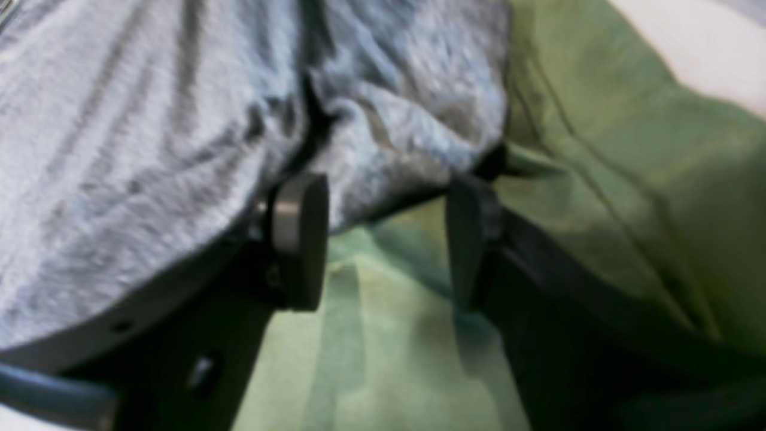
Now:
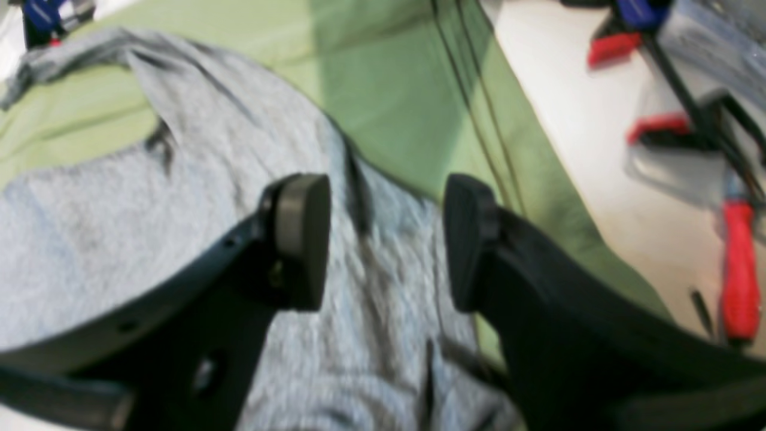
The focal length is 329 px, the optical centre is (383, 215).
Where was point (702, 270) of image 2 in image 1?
out of view
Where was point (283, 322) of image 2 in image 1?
hidden
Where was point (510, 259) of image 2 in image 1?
on the gripper
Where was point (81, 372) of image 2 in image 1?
on the gripper
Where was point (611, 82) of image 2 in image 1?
out of view
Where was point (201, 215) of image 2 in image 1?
[96, 176]
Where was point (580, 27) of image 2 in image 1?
out of view
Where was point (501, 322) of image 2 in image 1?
on the gripper
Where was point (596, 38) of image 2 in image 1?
out of view
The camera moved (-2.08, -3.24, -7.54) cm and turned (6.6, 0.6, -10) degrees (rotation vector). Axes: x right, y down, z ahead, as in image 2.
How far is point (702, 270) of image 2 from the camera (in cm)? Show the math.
In image 1: out of view, so can't triangulate
Depth by eye: about 19.5 cm
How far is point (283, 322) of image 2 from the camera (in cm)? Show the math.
In image 1: hidden, so can't triangulate
Depth by eye: about 21.9 cm
